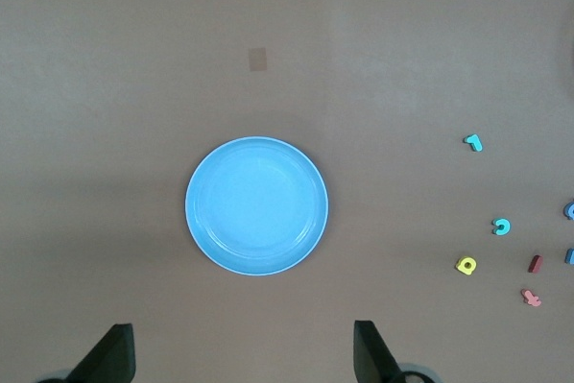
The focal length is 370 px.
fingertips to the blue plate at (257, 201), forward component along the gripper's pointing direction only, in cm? 37.5 centimetres
